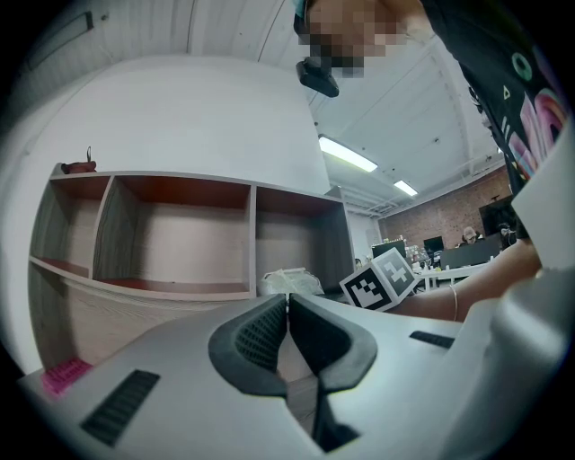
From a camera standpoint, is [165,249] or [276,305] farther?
[165,249]

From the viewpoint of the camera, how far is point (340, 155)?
1984mm

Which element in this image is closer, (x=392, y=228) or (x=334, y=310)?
(x=334, y=310)

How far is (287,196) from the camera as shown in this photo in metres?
0.357

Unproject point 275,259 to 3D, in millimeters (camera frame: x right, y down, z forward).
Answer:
(-33, 91, 388)

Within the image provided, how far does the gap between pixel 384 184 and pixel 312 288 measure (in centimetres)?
472.0

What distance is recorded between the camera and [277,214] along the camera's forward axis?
0.431 metres

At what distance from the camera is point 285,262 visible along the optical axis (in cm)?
39.8

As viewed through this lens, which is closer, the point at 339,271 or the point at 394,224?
the point at 339,271

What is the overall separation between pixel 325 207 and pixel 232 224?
0.293m

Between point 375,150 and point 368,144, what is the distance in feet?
0.965

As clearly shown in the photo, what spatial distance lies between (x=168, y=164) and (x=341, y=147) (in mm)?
2185

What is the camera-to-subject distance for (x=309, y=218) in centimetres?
47.9

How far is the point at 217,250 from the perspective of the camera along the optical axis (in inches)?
13.69

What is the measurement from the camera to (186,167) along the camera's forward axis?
0.367m

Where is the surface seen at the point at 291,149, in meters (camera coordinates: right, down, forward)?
(0.023, -0.366, 0.578)

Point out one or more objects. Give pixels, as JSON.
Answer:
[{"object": "tissue pack", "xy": [289, 281]}]

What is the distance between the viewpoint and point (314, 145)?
0.667 metres
